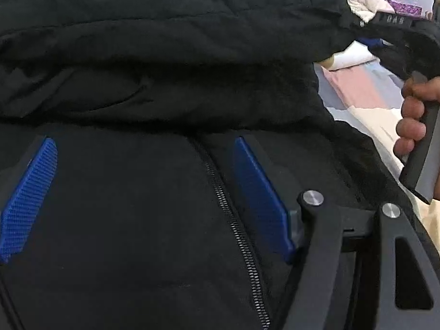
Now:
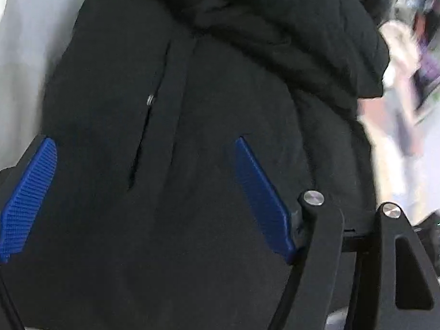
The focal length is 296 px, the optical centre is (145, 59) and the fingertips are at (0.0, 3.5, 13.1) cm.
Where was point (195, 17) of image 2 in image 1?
[2, 109]
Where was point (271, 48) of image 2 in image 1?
[124, 106]
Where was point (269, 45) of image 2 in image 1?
[120, 104]
